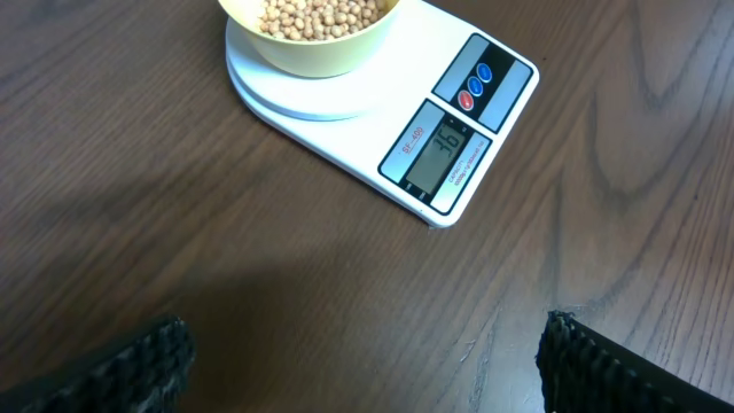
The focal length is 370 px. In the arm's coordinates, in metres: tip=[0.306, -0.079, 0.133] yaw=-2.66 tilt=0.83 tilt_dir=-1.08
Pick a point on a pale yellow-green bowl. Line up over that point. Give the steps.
Pale yellow-green bowl: pixel (312, 59)
Spot straight below the gripper: (368, 347)
Gap right in the picture ≈ -0.034 m
Gap up in the picture ≈ 0.155 m
Picture right, in the arm's axes = (cos(yaw), sin(yaw)) = (cos(-2.66), sin(-2.66)) = (-0.886, -0.463)
Picture up, in the arm's axes = (-sin(yaw), cos(yaw)) = (0.463, -0.886)
Move = gap right × picture right + gap up × picture up = -0.034 × (-0.886, -0.463) + 0.155 × (0.463, -0.886) = (0.102, -0.122) m
New position = tip + move = (0.306, -0.079) + (0.102, -0.122) = (0.408, -0.201) m
Distance to move = √(0.102² + (-0.122)²) = 0.159 m
Lined up before the move (within 0.02 m)? 0.159 ≥ 0.02, so no
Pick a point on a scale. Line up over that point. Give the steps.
Scale: pixel (408, 119)
Spot straight below the gripper: (368, 347)
Gap right in the picture ≈ 0.026 m
Gap up in the picture ≈ 0.145 m
Picture right, in the arm's axes = (cos(yaw), sin(yaw)) = (cos(-2.66), sin(-2.66)) = (-0.886, -0.463)
Picture up, in the arm's axes = (-sin(yaw), cos(yaw)) = (0.463, -0.886)
Move = gap right × picture right + gap up × picture up = 0.026 × (-0.886, -0.463) + 0.145 × (0.463, -0.886) = (0.044, -0.141) m
New position = tip + move = (0.306, -0.079) + (0.044, -0.141) = (0.350, -0.220) m
Distance to move = √(0.044² + (-0.141)²) = 0.148 m
Lined up before the move (within 0.02 m)? 0.148 ≥ 0.02, so no
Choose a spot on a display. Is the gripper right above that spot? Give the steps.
Display: pixel (439, 154)
Spot straight below the gripper: (368, 347)
Gap right in the picture ≈ 0.046 m
Gap up in the picture ≈ 0.121 m
Picture right, in the arm's axes = (cos(yaw), sin(yaw)) = (cos(-2.66), sin(-2.66)) = (-0.886, -0.463)
Picture up, in the arm's axes = (-sin(yaw), cos(yaw)) = (0.463, -0.886)
Move = gap right × picture right + gap up × picture up = 0.046 × (-0.886, -0.463) + 0.121 × (0.463, -0.886) = (0.015, -0.129) m
New position = tip + move = (0.306, -0.079) + (0.015, -0.129) = (0.321, -0.208) m
Distance to move = √(0.015² + (-0.129)²) = 0.130 m
Lined up (within 0.02 m)? 0.130 ≥ 0.02, so no
